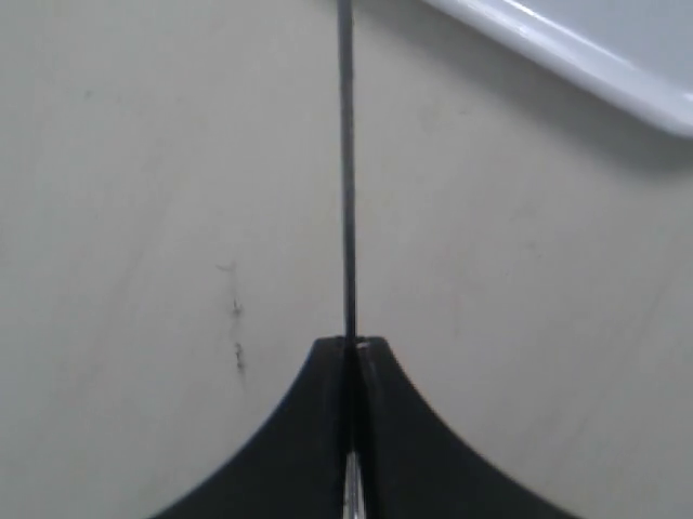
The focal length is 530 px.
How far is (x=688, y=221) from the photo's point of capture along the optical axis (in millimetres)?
216

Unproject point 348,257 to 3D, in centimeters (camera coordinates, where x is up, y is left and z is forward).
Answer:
(-1.1, -0.2, 25.0)

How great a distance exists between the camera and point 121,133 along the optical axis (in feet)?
0.866

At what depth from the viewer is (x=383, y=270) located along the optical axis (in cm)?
24.7

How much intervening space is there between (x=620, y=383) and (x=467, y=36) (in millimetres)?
162

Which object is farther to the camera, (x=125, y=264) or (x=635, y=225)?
(x=125, y=264)

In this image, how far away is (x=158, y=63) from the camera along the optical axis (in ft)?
0.834

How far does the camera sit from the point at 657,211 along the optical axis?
21.8 cm

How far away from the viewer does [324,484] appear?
0.065m

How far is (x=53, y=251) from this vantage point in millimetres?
284

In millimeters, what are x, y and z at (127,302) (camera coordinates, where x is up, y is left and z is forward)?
(-35, 113, 280)

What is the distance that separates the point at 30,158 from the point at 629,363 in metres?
0.303

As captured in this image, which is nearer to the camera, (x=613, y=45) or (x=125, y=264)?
(x=613, y=45)

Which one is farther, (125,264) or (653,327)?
(125,264)

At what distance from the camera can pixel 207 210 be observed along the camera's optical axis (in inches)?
10.28

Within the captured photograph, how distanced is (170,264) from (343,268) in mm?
90

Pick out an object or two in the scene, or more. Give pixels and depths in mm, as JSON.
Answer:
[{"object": "skewer", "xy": [347, 162], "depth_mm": 242}]

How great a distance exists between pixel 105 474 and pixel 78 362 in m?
0.066
